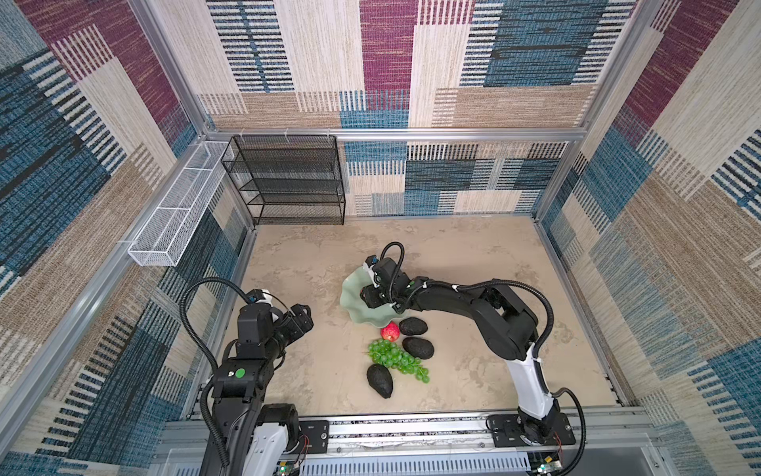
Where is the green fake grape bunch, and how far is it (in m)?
(382, 351), 0.860 m
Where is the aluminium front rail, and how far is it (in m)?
(451, 445), 0.739 m
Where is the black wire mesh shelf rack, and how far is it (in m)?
(287, 179), 1.127 m
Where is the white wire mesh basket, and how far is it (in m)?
(163, 239), 0.716 m
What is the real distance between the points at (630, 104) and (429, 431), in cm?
100.4
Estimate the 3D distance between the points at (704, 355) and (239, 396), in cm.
91.4
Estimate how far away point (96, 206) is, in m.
0.600
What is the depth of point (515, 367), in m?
0.593
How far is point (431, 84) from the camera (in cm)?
86.6
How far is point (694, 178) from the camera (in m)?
0.638
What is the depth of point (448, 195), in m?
1.206
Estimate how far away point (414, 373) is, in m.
0.832
